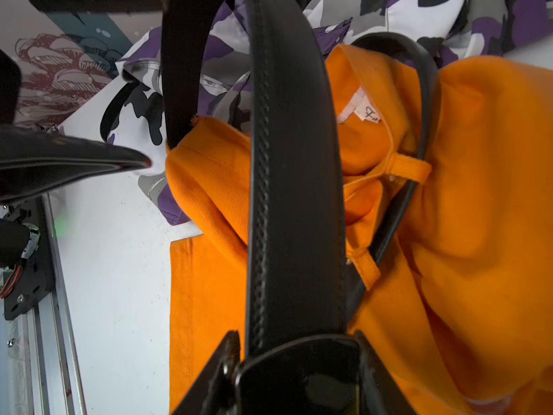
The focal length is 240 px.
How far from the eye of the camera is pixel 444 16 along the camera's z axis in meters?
0.190

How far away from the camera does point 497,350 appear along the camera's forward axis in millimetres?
98

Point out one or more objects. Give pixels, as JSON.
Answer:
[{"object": "belt", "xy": [294, 180]}]

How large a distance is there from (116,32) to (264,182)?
2.258 ft

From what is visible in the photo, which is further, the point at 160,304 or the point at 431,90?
the point at 160,304

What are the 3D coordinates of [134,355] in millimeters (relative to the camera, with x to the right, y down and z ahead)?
(-157, 154, 280)

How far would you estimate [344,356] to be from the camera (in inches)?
2.96

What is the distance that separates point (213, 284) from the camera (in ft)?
0.900

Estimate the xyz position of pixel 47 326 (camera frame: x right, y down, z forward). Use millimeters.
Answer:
(-301, 146, 340)

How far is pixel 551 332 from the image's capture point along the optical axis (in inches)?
3.39

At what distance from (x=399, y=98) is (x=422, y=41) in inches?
3.99

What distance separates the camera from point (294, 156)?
7.5 cm

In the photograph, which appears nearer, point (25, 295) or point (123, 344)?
point (123, 344)

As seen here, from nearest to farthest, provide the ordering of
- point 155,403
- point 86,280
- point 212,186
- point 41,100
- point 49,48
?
point 212,186
point 155,403
point 86,280
point 49,48
point 41,100

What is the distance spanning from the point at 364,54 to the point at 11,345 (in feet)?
1.700

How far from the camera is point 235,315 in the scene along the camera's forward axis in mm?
251

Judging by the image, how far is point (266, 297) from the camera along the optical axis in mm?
70

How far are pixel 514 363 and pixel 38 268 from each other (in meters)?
0.523
